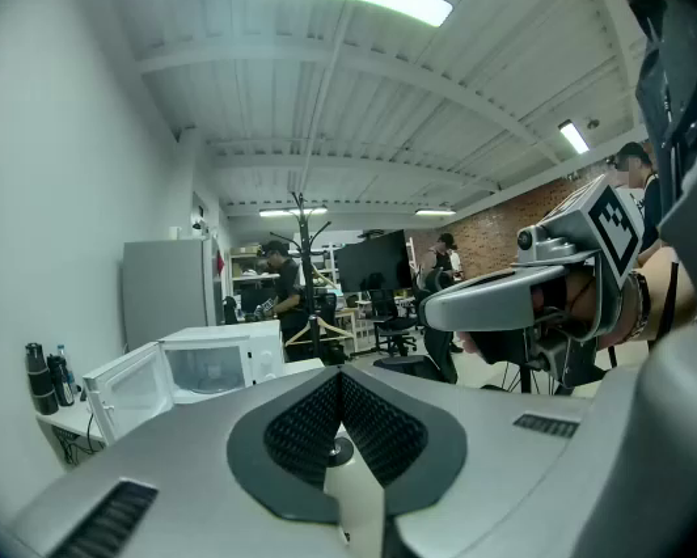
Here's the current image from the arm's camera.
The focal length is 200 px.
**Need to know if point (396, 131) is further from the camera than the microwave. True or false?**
True

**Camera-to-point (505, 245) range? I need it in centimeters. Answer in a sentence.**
Point (505, 245) appears at a camera distance of 397cm.

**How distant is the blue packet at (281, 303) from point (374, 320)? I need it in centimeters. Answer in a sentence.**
I'd need a view that shows the blue packet, and this one doesn't.

